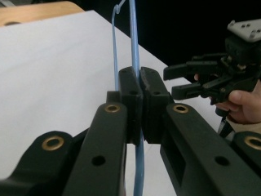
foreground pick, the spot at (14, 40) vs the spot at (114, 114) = the spot at (114, 114)
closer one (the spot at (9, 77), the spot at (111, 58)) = the spot at (9, 77)
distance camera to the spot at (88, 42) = 44.4 cm
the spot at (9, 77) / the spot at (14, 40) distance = 10.6 cm
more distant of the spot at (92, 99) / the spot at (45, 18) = the spot at (45, 18)
